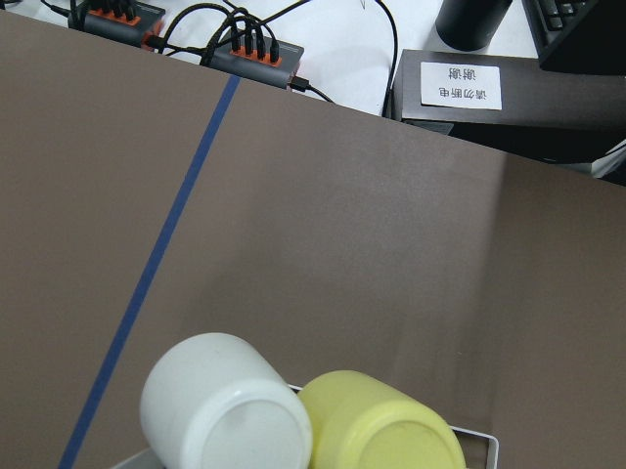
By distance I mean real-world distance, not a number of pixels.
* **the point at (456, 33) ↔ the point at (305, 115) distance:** 0.248m.
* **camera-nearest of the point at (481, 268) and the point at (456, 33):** The point at (481, 268).
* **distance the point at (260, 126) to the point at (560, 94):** 0.301m.
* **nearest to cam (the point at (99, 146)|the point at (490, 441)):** The point at (490, 441).
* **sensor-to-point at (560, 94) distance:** 0.451m.
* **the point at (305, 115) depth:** 0.403m.
